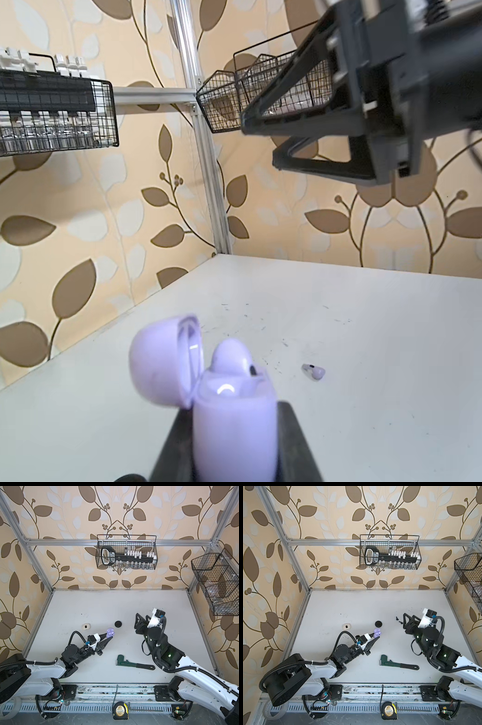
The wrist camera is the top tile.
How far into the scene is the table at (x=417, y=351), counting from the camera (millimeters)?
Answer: 409
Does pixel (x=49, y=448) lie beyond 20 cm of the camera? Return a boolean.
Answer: true
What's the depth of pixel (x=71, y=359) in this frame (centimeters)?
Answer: 52.8
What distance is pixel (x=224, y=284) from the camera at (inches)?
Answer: 27.6
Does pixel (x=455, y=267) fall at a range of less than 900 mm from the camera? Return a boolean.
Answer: true
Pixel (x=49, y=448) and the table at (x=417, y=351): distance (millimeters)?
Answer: 474
